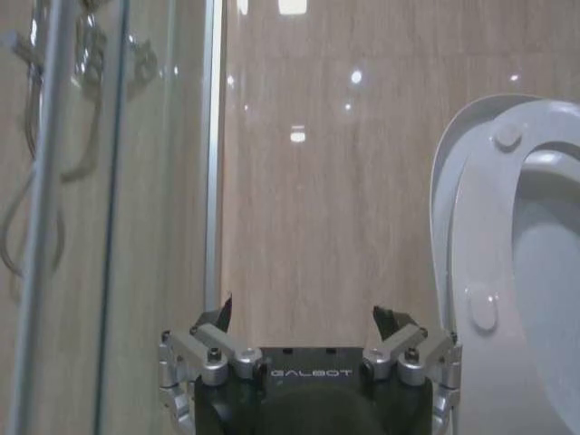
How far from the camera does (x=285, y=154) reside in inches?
26.05

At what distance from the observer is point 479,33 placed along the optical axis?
693 millimetres

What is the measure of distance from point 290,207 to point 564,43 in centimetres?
70.2

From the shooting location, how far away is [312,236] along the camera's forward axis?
625 millimetres

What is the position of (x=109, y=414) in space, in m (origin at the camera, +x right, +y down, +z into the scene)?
(-0.170, 0.132, 0.271)

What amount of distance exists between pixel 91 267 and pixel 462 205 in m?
0.448

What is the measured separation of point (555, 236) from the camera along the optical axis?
454mm

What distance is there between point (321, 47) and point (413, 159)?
297 mm

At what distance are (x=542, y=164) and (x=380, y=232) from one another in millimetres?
277

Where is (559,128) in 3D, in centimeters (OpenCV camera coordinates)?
(39.5, -10.7, 42.6)

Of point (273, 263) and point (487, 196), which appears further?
point (273, 263)

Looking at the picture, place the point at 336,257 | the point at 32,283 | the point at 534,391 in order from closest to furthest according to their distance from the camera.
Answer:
the point at 32,283
the point at 534,391
the point at 336,257

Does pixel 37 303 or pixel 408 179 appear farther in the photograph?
pixel 408 179

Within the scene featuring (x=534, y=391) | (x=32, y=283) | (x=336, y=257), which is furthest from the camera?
(x=336, y=257)

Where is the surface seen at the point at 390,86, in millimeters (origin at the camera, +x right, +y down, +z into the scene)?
(229, -241, 679)

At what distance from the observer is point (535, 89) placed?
66.1 cm

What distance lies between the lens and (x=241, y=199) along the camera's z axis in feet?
2.123

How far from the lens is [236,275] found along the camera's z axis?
61.8 cm

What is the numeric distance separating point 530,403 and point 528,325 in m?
0.131

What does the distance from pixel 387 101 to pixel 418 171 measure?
0.142 metres

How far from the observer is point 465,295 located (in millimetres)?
370

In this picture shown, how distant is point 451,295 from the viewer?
373mm

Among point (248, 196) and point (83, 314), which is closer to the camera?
point (83, 314)
